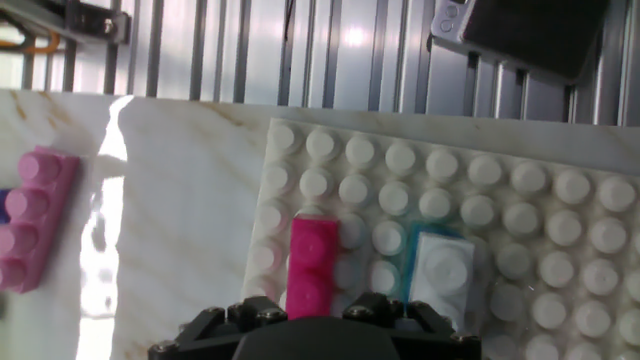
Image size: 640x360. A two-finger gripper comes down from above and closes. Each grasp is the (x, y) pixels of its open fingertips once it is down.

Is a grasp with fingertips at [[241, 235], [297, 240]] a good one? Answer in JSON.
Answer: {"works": false, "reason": "slips"}

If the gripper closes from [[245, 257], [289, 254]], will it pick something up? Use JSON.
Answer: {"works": true}

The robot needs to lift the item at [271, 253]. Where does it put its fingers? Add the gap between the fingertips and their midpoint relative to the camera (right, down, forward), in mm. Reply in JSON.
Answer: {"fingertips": [[237, 255], [297, 256]], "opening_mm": 49, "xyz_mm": [-44, 64, 360]}

